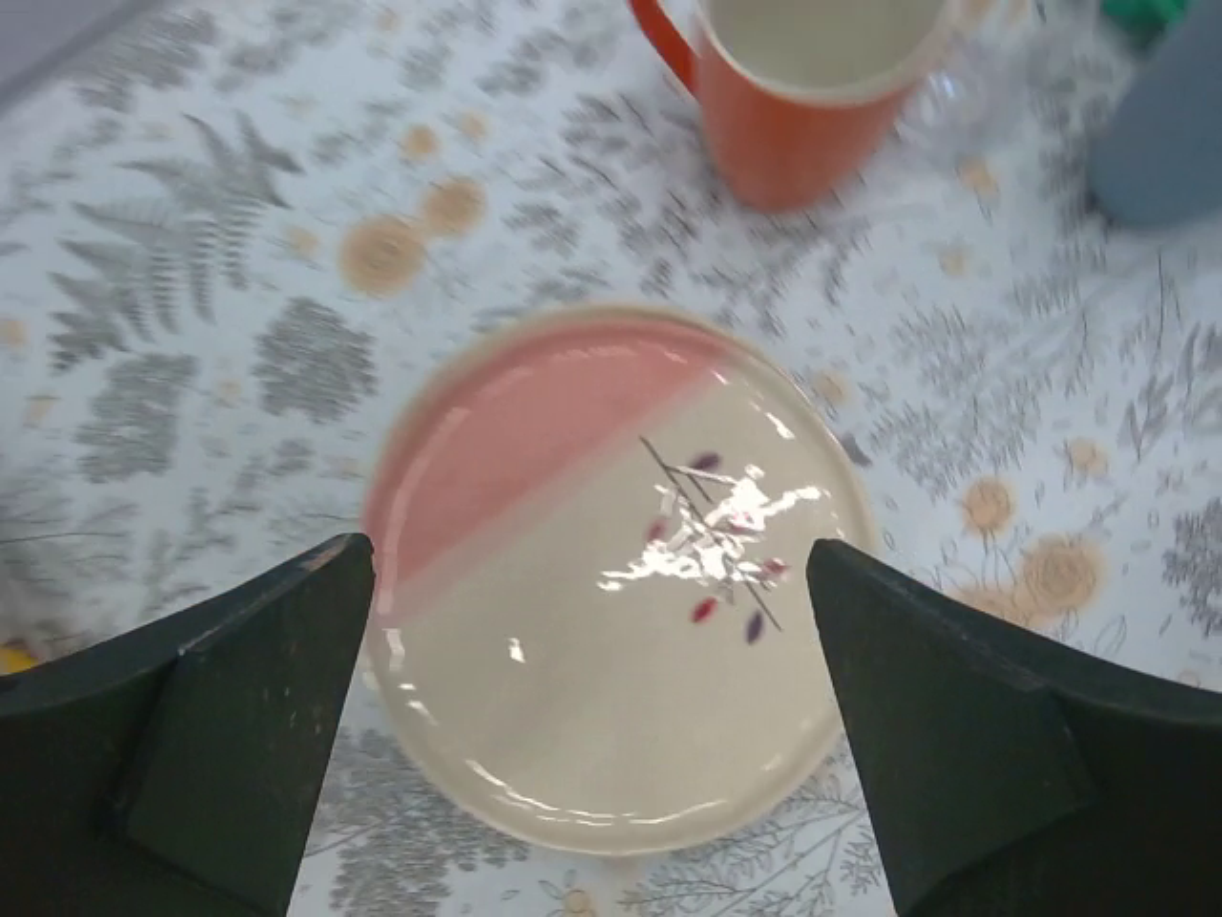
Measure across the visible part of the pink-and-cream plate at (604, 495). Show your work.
Real size ≈ 21.3 cm
Edge pixels: (557, 847), (660, 311)
Size in the image = √((660 - 557)² + (847 - 311)²) = 546 px
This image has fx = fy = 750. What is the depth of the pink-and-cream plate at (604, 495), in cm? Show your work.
Depth = focal length · real size / size in the image = 750 · 21.3 / 546 = 29.3 cm
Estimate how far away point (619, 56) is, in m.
0.352
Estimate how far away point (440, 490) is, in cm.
31.2
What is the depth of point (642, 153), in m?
0.345
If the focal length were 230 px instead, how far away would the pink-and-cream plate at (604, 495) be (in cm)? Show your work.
Depth = focal length · real size / size in the image = 230 · 21.3 / 546 = 9.0 cm
